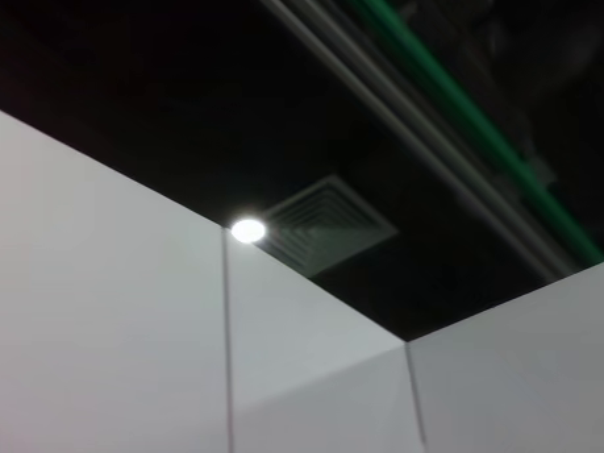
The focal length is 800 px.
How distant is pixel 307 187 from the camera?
306.9 cm

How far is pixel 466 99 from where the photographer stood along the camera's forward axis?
2.728m

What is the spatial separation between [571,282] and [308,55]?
1460 millimetres

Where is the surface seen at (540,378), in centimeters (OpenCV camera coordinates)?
(30.8, 19.7, 102.9)

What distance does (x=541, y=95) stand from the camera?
3208mm

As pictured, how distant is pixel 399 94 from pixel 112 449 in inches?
80.64

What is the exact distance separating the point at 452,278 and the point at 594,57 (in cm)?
114.2

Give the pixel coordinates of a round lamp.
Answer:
[249, 229]

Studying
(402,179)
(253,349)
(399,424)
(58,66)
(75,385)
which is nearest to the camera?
(75,385)

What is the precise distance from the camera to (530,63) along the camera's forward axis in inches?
120.95

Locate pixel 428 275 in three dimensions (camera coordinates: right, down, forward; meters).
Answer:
(0.575, 0.225, 3.632)

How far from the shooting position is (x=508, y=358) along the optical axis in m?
1.070

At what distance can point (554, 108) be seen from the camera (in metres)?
3.280

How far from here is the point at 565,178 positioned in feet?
11.976

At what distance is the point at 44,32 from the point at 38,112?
329 millimetres

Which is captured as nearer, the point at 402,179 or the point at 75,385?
the point at 75,385

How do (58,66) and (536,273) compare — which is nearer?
(58,66)

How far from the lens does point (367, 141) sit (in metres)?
2.909
